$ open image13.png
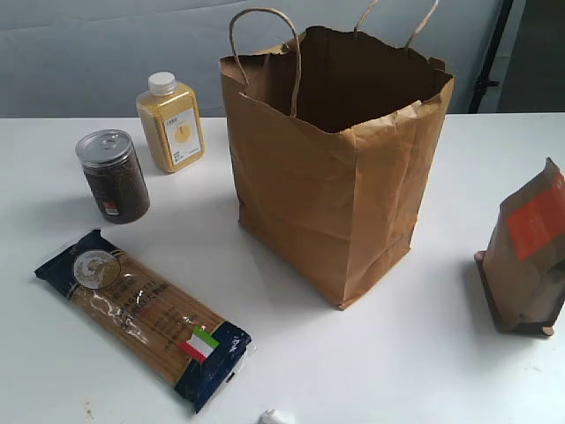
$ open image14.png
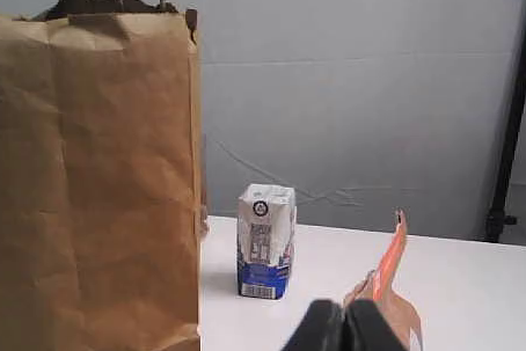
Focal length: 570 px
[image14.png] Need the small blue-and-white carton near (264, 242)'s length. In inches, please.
4.2 inches
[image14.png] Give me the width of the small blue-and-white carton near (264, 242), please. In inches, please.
2.0 inches
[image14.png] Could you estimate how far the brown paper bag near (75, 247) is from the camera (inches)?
11.5 inches
